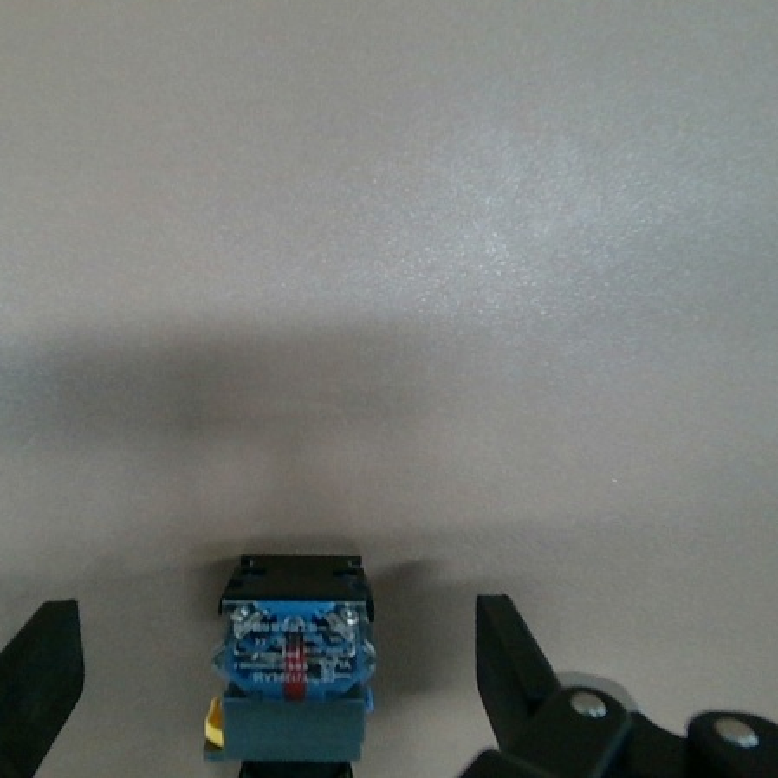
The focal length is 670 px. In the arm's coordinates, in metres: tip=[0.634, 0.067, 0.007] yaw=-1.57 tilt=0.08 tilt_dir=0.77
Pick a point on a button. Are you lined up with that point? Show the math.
Button: pixel (293, 654)
Where the gripper would land: (278, 608)
Error right in the picture: about 0.005 m
Error up in the picture: about -0.003 m
Picture right, in the arm's axes = (cos(yaw), sin(yaw)) = (cos(-1.57), sin(-1.57)) = (0.001, -1.000)
Picture up, in the arm's axes = (-sin(yaw), cos(yaw)) = (1.000, 0.001)
Move = error right * picture right + error up * picture up = 0.005 * (0.001, -1.000) + (-0.003) * (1.000, 0.001) = (-0.003, -0.005) m
Target = tip + move = (0.634, 0.067) + (-0.003, -0.005) = (0.631, 0.062) m
Length of the move = sqrt((-0.003)^2 + (-0.005)^2) = 0.006 m
Lined up (within 0.02 m)? 0.006 < 0.02, so yes
